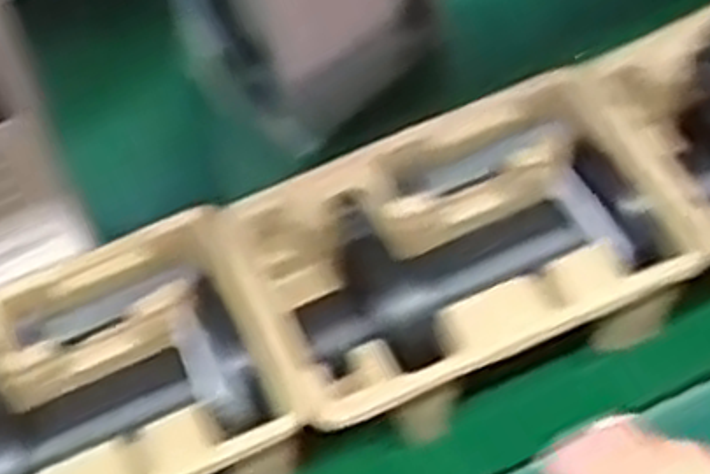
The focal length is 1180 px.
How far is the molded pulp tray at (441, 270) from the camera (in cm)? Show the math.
Edges: (271, 360), (659, 186)
Actual size ≈ 24.1 cm
Size in the image = √((659 - 271)² + (360 - 186)²) = 425 px
Distance from the camera = focal length · actual size / size in the image = 1180 · 24.1 / 425 = 66.9 cm
